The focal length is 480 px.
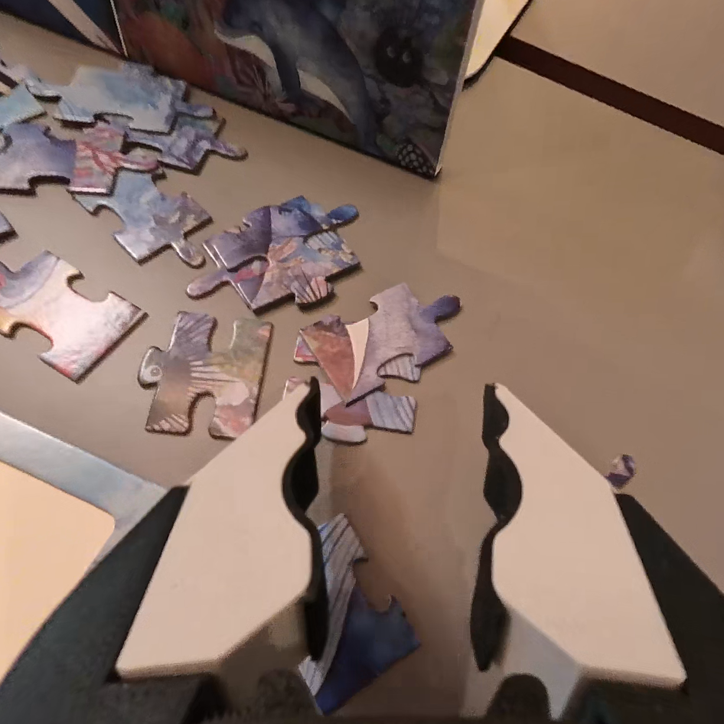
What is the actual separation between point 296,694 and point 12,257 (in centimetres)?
20.1

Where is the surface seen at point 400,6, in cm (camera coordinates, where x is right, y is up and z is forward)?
(1.6, 12.0, 18.4)

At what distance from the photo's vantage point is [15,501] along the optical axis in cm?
15.1

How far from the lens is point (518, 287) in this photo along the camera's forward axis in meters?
0.196

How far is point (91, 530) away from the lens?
5.78 inches

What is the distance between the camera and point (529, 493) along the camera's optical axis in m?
0.085

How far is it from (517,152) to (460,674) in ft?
0.728

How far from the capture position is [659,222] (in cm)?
21.6

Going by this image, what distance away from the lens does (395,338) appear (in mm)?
181

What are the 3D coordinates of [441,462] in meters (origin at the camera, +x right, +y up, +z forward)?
(0.029, -0.036, 0.159)

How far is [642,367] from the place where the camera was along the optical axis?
179mm

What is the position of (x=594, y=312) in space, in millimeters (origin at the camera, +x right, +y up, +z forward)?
(97, 18, 191)

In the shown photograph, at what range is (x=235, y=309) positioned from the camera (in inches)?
7.45

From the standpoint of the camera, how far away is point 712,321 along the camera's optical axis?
0.190 meters
